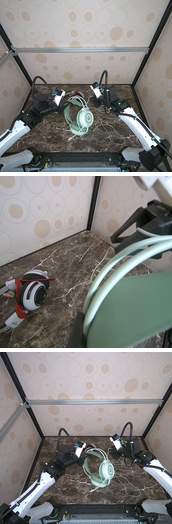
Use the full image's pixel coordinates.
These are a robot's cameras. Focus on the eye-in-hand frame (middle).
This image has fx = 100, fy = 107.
Question: What's the z-distance of the back wall @ <23, 220> from the camera? Answer in a sentence.
Answer: The depth is 475 millimetres.

Question: Which is the closer of the two, the spot at <10, 241> or the spot at <33, 307>? Answer in a sentence.
Answer: The spot at <33, 307> is in front.

Question: Which is closest to the camera between the spot at <85, 278> and the spot at <67, 195>? Answer in a sentence.
Answer: The spot at <85, 278> is closer to the camera.

Question: Is the separation between the spot at <9, 253> and the camera under 240 millimetres?
Answer: no

Question: At what distance from the camera does the spot at <152, 229> appear? Answer in a sentence.
Answer: I'd estimate 143 millimetres.

Question: camera to the spot at <133, 194> distance pls
Tell me briefly.
Answer: About 582 millimetres.

Question: Distance from the spot at <33, 307> to the spot at <9, 253>? Tell me briefly.
Answer: approx 339 millimetres

